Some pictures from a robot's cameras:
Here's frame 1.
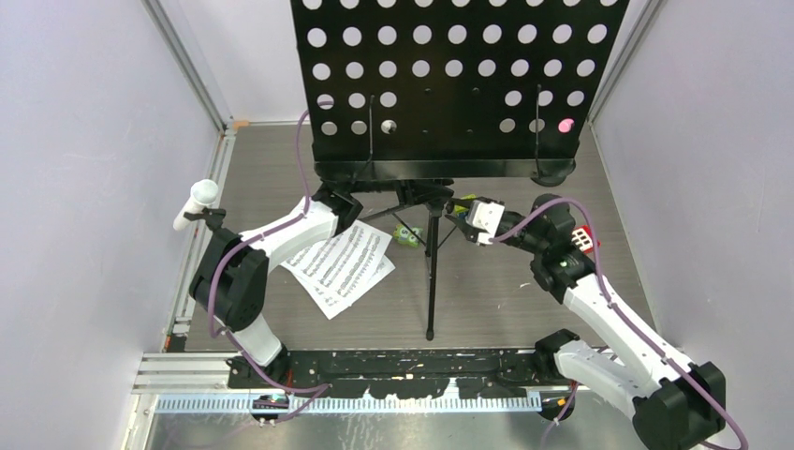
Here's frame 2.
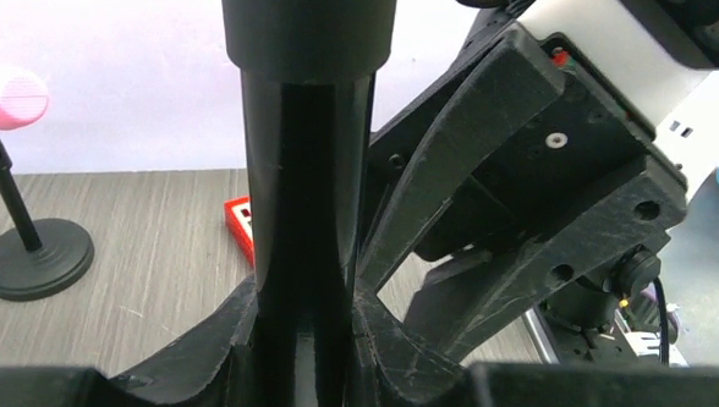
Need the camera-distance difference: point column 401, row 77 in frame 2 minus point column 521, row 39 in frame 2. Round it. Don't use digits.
Fifty-three centimetres.
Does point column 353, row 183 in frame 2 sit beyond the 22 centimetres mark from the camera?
No.
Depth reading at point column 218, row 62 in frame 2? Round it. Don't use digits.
Sixty-three centimetres.
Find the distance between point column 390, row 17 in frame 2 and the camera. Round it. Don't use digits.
Eight centimetres.
